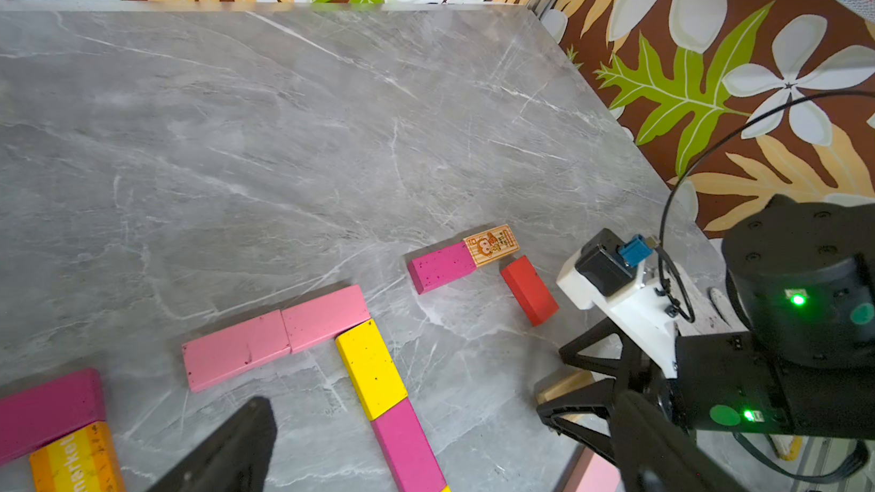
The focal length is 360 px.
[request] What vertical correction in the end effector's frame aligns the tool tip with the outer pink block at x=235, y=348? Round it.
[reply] In gripper coordinates, the vertical correction needed to align with the outer pink block at x=235, y=348 is 9 cm down.
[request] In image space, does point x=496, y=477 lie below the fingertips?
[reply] Yes.
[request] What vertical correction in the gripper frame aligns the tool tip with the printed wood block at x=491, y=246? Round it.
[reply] For the arm to point straight at the printed wood block at x=491, y=246, its up/down shift in gripper coordinates is 10 cm down.
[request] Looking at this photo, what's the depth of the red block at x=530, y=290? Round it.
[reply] The red block at x=530, y=290 sits about 35 cm away.
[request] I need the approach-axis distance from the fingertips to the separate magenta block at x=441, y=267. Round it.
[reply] The separate magenta block at x=441, y=267 is 21 cm ahead.
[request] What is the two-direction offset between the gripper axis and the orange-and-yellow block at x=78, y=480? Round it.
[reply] In gripper coordinates, pointing the fingers straight at the orange-and-yellow block at x=78, y=480 calls for a shift of 19 cm left and 11 cm down.
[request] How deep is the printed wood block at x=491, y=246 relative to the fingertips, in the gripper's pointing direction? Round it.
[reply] Around 25 cm forward.
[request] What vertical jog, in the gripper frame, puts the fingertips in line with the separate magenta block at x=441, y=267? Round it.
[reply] The gripper's vertical error to the separate magenta block at x=441, y=267, expressed in its own frame, is 10 cm down.
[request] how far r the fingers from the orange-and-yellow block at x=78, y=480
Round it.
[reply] The fingertips are 22 cm from the orange-and-yellow block at x=78, y=480.
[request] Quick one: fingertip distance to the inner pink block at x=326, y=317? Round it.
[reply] About 20 cm from the inner pink block at x=326, y=317.
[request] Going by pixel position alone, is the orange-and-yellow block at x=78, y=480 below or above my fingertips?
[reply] The orange-and-yellow block at x=78, y=480 appears below the fingertips in the picture.
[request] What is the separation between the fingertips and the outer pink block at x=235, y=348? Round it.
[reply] I estimate 20 cm.
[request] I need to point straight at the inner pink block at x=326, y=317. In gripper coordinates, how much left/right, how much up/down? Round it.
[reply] The alignment correction needed for the inner pink block at x=326, y=317 in gripper coordinates is 9 cm left and 10 cm down.
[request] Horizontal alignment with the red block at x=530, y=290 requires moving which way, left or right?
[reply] Right, no doubt.
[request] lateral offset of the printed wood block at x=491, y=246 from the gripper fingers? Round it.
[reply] 5 cm right.
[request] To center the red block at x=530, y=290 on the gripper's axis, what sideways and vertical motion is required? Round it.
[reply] To center the red block at x=530, y=290 on the tool axis, the gripper moves 9 cm right and 14 cm down.
